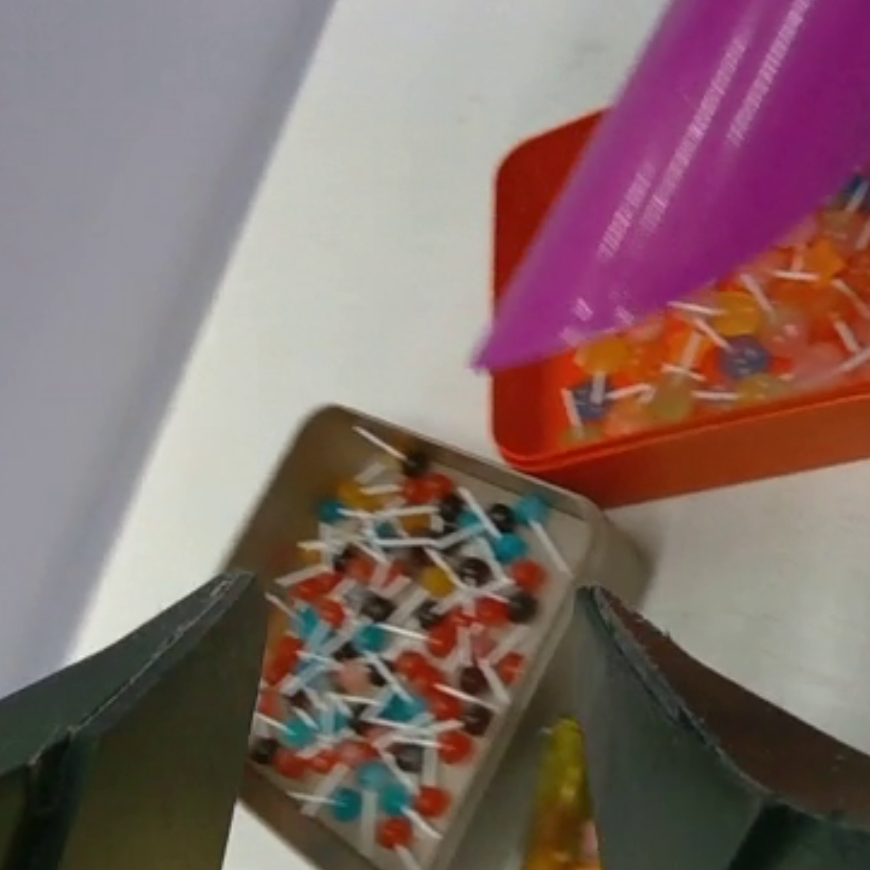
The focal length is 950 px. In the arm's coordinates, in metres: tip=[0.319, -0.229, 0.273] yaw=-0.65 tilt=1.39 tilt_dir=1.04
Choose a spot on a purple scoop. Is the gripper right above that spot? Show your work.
Purple scoop: pixel (813, 27)
Going straight down, the gripper lands at: (808, 816)
Offset right in the image ≈ 0.074 m
Offset up in the image ≈ 0.089 m
Image right, in the arm's axes = (cos(yaw), sin(yaw)) = (cos(-0.65), sin(-0.65)) = (0.796, -0.605)
Image up, in the arm's axes = (-sin(yaw), cos(yaw)) = (0.605, 0.796)
Move = offset right · image right + offset up · image up = 0.074 · (0.796, -0.605) + 0.089 · (0.605, 0.796) = (0.113, 0.026) m
Goal = tip + move = (0.319, -0.229) + (0.113, 0.026) = (0.432, -0.203) m
Length of the move = √(0.113² + 0.026²) = 0.116 m
Lined up (within 0.02 m)? 0.116 ≥ 0.02, so no
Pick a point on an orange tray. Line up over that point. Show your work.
Orange tray: pixel (765, 377)
Going straight down, the gripper lands at: (808, 816)
Offset right in the image ≈ 0.013 m, after correcting for the viewing angle (in raw pixels, the point is left of the landing spot)
Offset up in the image ≈ 0.178 m
Image right, in the arm's axes = (cos(yaw), sin(yaw)) = (cos(-0.65), sin(-0.65)) = (0.796, -0.605)
Image up, in the arm's axes = (-sin(yaw), cos(yaw)) = (0.605, 0.796)
Move = offset right · image right + offset up · image up = 0.013 · (0.796, -0.605) + 0.178 · (0.605, 0.796) = (0.118, 0.134) m
Goal = tip + move = (0.319, -0.229) + (0.118, 0.134) = (0.437, -0.095) m
Length of the move = √(0.118² + 0.134²) = 0.179 m
Lined up to begin with (within 0.02 m)? 0.179 ≥ 0.02, so no
